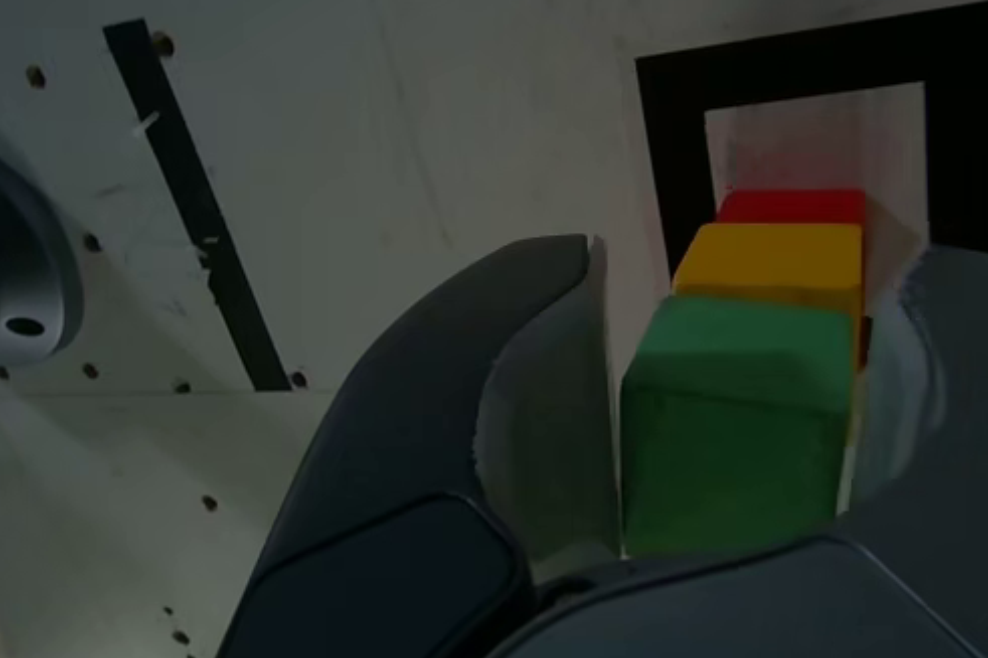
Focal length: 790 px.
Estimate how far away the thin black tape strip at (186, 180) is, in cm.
29.6
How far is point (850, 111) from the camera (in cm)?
22.2
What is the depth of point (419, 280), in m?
0.29
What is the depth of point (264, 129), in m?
0.28
